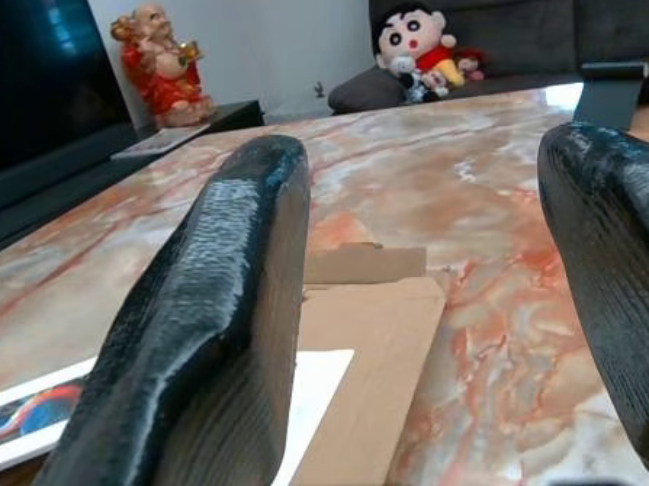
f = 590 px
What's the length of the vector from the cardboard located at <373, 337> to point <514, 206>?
around 0.216 m

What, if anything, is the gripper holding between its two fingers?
Nothing

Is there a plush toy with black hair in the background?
Yes, a plush toy with black hair is in the background.

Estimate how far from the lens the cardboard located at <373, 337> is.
around 0.341 m

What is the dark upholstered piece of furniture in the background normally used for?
Sitting or lounging

